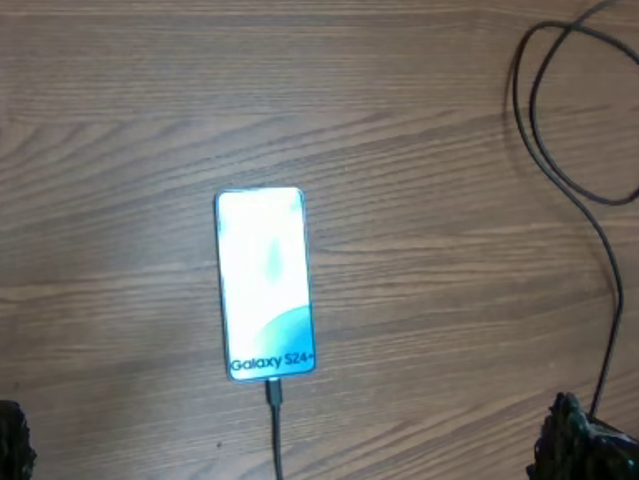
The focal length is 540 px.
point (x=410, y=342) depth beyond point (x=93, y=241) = 81 mm
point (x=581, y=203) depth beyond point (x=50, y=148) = 164 mm
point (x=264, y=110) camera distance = 472 mm
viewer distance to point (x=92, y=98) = 426 mm
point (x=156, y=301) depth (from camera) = 429 mm
